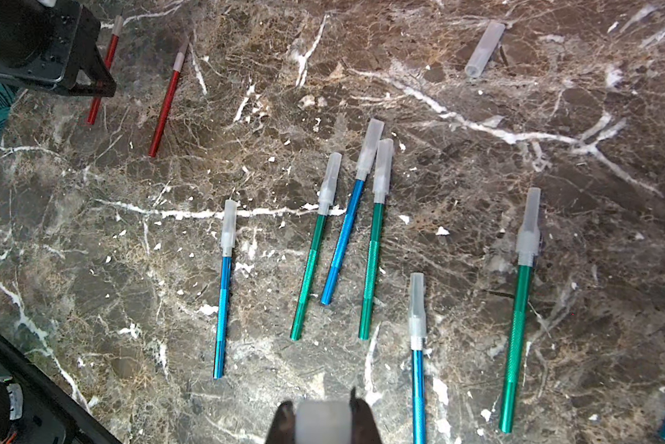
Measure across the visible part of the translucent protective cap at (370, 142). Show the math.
Real span ≈ 4.7 cm
Edges: (360, 179), (377, 120)
Span in pixels = √((377 − 360)² + (179 − 120)²) = 61 px
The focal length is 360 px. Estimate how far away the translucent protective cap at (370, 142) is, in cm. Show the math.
Depth = focal length × real span / span in pixels = 360 × 4.7 / 61 = 27.7 cm
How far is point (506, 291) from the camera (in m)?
0.233
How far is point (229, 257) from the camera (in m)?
0.315
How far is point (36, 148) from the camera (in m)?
0.482
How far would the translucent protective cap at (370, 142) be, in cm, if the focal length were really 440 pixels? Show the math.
Depth = focal length × real span / span in pixels = 440 × 4.7 / 61 = 33.9 cm
